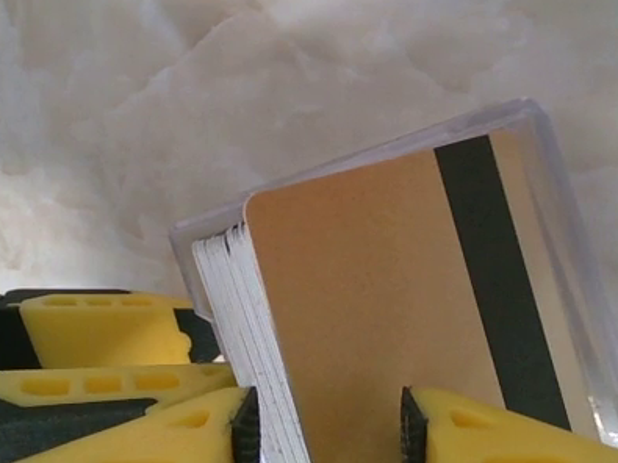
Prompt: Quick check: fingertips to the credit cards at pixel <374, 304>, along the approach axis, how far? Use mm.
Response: The credit cards at pixel <374, 304> is 14 millimetres ahead.

